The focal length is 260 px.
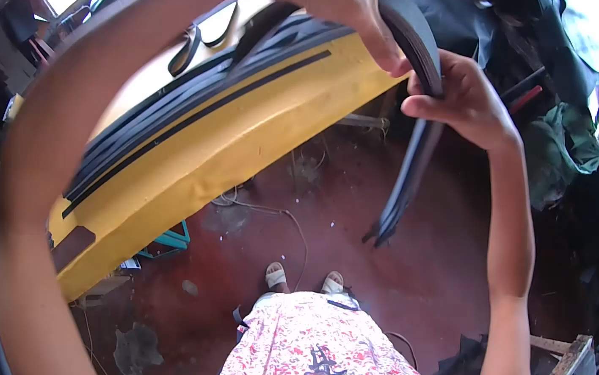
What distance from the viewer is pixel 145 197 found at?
709 mm

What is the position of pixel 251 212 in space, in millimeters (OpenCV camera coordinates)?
(-277, 143, 1493)

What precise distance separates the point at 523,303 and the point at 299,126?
0.711 m

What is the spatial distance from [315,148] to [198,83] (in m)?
0.918

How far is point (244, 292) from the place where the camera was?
138.3 cm

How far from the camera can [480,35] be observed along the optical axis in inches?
31.46

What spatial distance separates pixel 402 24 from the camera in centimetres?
14.8

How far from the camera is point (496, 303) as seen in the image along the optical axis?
267 mm

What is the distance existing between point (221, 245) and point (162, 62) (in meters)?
1.049

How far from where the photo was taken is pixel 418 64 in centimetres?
18.0

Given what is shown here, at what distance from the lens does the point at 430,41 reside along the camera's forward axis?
0.164 m

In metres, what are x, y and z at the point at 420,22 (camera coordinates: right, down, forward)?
(0.090, -0.126, 0.153)

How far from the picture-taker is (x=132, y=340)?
3.871 ft

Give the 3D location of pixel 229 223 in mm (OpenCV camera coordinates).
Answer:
(-413, 210, 1482)

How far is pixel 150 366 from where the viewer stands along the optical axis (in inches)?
47.56
